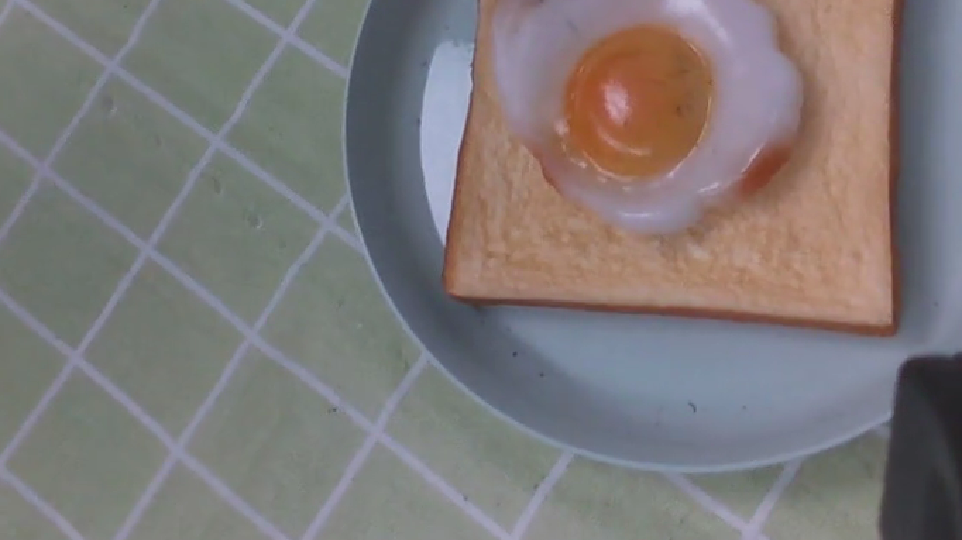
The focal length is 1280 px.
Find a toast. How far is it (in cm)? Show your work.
Location: (786, 257)
Edge pixels: (471, 89), (895, 105)
Span in pixels = √((895 − 471)² + (105 − 89)²) = 424 px
Actual span ≈ 10.9 cm
Distance = focal length × actual span ÷ span in pixels = 1280 × 10.9 ÷ 424 = 32.9 cm
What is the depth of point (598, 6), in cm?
33.4
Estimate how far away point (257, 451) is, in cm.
36.5
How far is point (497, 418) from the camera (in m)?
0.344
